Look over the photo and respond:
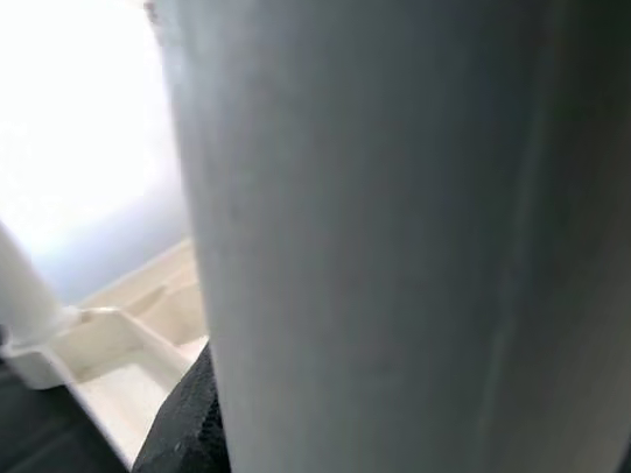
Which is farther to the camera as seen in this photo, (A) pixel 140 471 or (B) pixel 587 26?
(A) pixel 140 471

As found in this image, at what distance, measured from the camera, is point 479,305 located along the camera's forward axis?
45 millimetres

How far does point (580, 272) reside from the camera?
43mm

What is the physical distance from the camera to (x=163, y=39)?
4.9cm

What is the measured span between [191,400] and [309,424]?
0.021 meters

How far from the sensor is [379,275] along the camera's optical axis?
0.148 feet

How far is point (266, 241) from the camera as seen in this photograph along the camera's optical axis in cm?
4.9

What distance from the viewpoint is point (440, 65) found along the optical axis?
38 millimetres

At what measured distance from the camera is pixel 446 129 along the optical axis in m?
0.039

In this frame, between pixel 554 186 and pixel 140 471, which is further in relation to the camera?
pixel 140 471

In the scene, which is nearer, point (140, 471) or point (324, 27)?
point (324, 27)

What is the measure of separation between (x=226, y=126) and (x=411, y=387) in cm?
3.3

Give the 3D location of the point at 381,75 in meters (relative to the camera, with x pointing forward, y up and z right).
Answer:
(0.039, 0.013, 0.005)

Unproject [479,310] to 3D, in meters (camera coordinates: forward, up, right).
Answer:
(0.045, -0.007, 0.016)

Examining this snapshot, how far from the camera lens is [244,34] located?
0.042 m

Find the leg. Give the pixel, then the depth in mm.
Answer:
(423, 263), 44 mm
